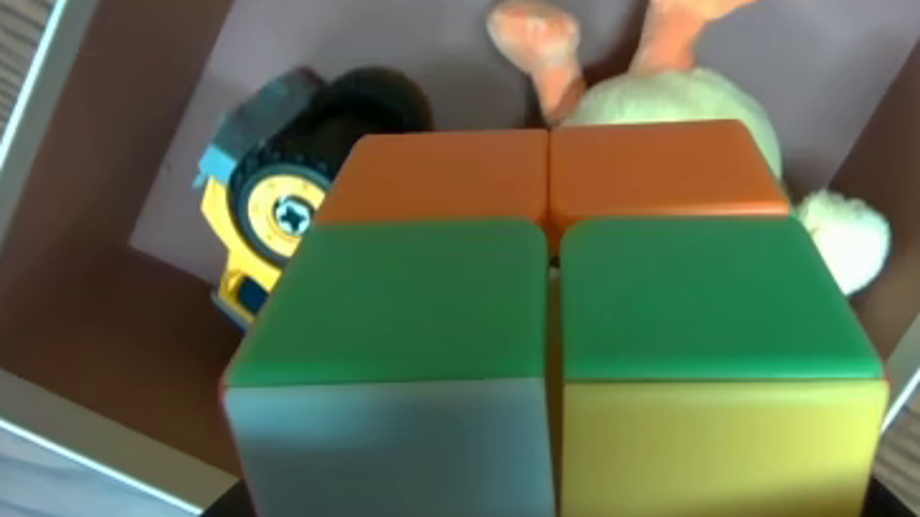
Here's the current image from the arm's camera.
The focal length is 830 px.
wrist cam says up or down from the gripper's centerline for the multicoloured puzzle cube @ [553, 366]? Up
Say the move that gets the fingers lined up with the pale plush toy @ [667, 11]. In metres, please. Right 0.029 m / up 0.021 m
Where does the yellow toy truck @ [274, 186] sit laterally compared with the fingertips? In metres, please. Left 0.066 m
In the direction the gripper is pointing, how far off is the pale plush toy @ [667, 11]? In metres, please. 0.150 m
